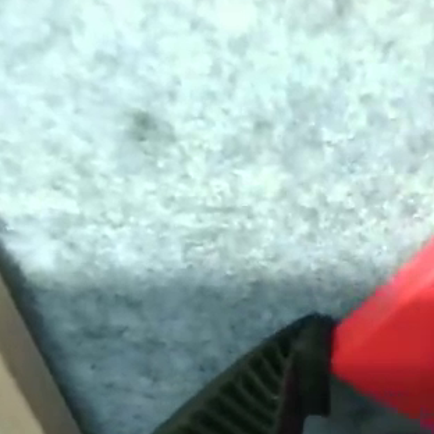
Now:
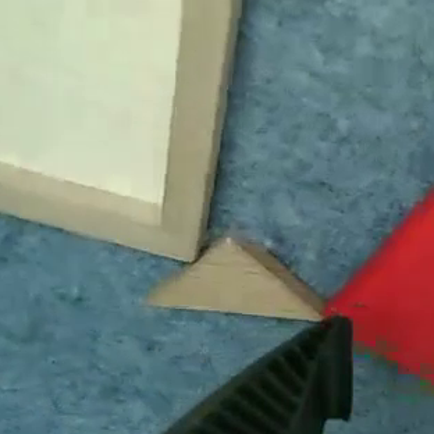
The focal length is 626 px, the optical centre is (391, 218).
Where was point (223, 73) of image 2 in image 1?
out of view
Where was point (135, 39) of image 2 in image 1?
out of view
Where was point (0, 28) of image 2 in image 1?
out of view
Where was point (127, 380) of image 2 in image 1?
out of view
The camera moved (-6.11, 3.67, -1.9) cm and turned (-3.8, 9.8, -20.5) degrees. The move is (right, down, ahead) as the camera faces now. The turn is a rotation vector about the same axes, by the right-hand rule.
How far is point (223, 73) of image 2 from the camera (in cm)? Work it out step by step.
Same point in image 1: out of view, so can't triangulate
Estimated depth ≈ 13.1 cm
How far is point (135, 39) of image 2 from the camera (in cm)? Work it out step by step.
Same point in image 1: out of view, so can't triangulate
Estimated depth ≈ 13.3 cm
